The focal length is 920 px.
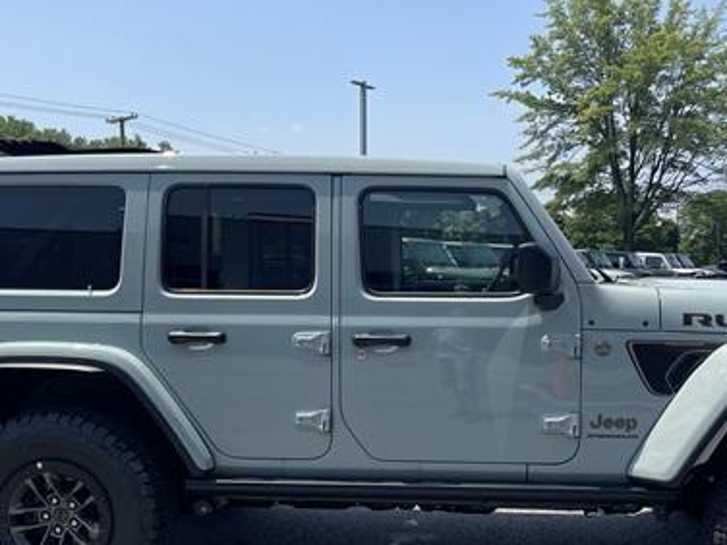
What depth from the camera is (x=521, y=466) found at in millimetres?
3933

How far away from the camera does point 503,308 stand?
3947 mm

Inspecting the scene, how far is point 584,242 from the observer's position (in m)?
35.4

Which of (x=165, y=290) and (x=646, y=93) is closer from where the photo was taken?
(x=165, y=290)

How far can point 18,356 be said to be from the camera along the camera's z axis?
4083 mm

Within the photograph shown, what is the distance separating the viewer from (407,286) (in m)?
4.05

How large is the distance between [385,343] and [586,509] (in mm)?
1129

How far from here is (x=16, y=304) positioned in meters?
4.19

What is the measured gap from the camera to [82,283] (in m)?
4.19

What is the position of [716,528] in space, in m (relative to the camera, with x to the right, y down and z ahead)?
(1.48, 1.07, 3.76)

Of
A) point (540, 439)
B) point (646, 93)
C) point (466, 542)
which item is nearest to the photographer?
point (540, 439)

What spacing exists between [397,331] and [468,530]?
1.87m

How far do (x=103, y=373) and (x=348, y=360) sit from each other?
1.10 m

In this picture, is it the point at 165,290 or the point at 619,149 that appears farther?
the point at 619,149

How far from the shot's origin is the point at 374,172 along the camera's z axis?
4.12m

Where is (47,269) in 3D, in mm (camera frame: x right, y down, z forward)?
(-1416, -9, 4221)

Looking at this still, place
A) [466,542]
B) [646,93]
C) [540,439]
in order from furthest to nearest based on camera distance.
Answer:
[646,93]
[466,542]
[540,439]

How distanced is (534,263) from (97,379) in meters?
2.05

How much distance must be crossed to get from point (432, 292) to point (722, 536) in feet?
5.21

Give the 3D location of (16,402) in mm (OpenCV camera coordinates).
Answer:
(-1637, 619, 4405)

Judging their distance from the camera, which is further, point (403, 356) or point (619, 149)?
point (619, 149)

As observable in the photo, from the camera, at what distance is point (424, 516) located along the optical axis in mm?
5577

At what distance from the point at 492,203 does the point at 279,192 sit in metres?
0.94
